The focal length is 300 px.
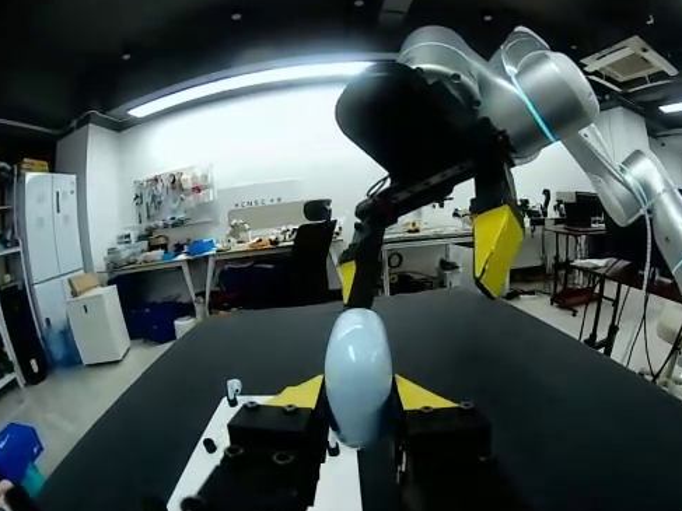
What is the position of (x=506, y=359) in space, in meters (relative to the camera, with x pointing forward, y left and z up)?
(0.345, -0.227, -0.143)

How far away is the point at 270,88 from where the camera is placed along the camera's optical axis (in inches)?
114.69

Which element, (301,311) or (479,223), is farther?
(301,311)

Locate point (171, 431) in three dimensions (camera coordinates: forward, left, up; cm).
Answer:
(25.0, 19.7, -19.5)

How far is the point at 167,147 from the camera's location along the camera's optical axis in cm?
295.6

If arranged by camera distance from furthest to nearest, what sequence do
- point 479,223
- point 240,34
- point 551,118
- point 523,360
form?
1. point 240,34
2. point 523,360
3. point 551,118
4. point 479,223

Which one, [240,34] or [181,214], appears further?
[181,214]

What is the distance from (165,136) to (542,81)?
3.817m

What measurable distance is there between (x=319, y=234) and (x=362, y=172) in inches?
47.64

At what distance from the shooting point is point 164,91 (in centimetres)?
240.8

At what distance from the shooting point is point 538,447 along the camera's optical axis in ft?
0.584

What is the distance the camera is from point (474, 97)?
0.226 m

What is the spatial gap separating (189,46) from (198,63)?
27.0 cm

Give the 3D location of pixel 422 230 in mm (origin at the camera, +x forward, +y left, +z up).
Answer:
(2475, -696, 220)

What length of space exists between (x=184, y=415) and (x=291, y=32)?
3.293 meters

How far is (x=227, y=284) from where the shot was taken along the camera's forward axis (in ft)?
8.503

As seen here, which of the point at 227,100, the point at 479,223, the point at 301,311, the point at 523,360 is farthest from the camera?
the point at 227,100

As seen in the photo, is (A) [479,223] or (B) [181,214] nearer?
(A) [479,223]

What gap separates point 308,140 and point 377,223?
3033 millimetres

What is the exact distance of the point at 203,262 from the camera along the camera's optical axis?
288.1 centimetres

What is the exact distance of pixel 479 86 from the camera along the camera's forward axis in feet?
0.922

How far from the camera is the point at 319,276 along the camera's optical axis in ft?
7.401

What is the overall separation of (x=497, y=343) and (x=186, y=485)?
44.1 centimetres
